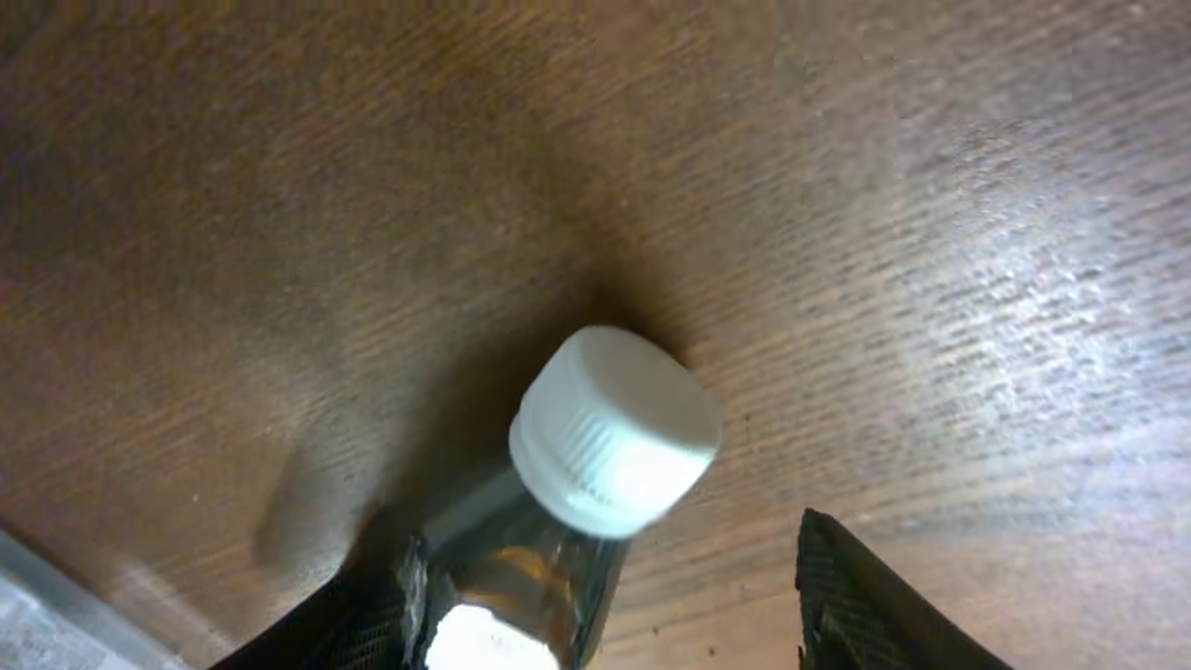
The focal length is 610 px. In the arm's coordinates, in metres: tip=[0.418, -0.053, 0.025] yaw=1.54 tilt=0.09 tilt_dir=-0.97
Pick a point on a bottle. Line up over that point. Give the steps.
Bottle: pixel (613, 432)
Spot straight below the gripper: (590, 538)
Error right in the picture ≈ 0.003 m
Error up in the picture ≈ 0.019 m
Picture right, in the arm's axes = (cos(yaw), sin(yaw)) = (cos(1.54), sin(1.54)) = (0.031, 1.000)
Picture up, in the arm's axes = (-sin(yaw), cos(yaw)) = (-1.000, 0.031)
Move = error right · picture right + error up · picture up = 0.003 · (0.031, 1.000) + 0.019 · (-1.000, 0.031) = (-0.019, 0.004) m
Goal = tip + move = (0.418, -0.053) + (-0.019, 0.004) = (0.399, -0.049) m
Distance to move = √((-0.019)² + 0.004²) = 0.019 m
Lined up to begin with (within 0.02 m)? 0.019 < 0.02, so yes
